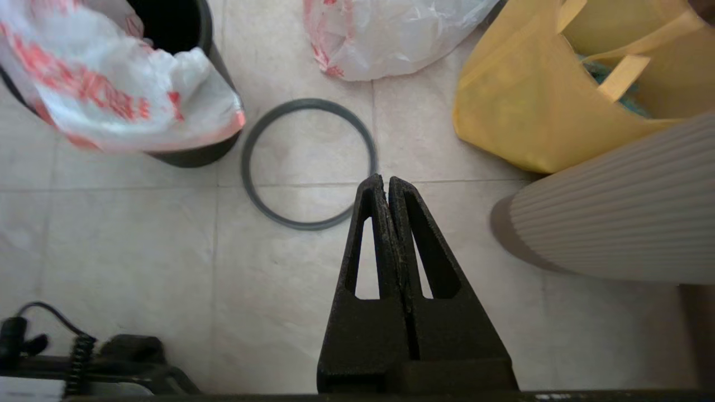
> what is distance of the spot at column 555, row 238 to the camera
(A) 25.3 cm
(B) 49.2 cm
(B) 49.2 cm
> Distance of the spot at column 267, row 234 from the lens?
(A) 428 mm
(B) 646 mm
(B) 646 mm
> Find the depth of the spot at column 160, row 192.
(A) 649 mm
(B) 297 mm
(A) 649 mm
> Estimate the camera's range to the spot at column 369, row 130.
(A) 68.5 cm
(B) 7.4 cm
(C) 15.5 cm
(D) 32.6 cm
(A) 68.5 cm
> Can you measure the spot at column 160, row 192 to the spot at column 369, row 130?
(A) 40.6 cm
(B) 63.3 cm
(A) 40.6 cm
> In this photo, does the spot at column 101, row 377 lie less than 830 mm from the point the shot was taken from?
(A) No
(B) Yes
(B) Yes
